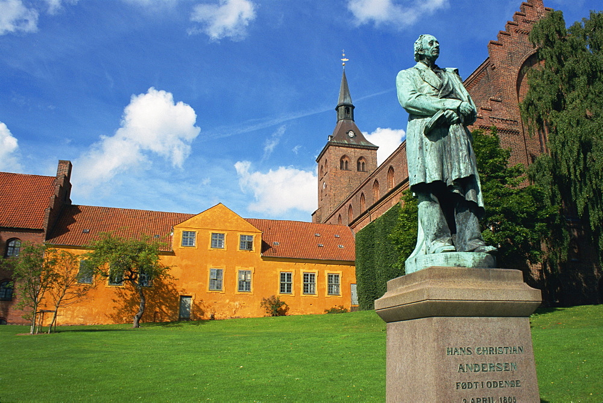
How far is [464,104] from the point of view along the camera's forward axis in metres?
5.37

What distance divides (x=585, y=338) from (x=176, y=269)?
27226 mm

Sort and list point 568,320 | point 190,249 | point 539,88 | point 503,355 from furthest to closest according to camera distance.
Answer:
point 190,249 > point 539,88 > point 568,320 > point 503,355

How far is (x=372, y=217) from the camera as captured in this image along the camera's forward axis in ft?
142

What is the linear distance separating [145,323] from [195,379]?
22973mm

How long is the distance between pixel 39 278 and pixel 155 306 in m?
9.34

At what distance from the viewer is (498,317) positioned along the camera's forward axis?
460cm

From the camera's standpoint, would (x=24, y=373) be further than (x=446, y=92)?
Yes

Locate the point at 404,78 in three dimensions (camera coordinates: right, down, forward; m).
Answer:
(1.21, -1.45, 5.75)

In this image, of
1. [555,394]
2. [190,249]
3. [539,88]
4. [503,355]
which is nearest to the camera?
[503,355]

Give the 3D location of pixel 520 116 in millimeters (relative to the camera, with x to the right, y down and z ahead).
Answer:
(13482, -5225, 30156)

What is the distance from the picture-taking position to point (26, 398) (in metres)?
9.60

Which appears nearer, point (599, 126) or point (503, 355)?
point (503, 355)

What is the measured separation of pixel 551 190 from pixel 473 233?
21.8 metres

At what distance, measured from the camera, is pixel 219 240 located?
36375 millimetres

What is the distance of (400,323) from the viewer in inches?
195

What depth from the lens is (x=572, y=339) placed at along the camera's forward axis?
525 inches

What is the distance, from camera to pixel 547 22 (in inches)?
1043

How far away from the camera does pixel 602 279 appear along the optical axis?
1091 inches

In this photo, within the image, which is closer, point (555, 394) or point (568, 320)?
point (555, 394)

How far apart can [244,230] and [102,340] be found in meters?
17.7

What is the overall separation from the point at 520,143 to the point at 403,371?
2791 cm

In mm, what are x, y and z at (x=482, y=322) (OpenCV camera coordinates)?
(1675, 1121, 4535)
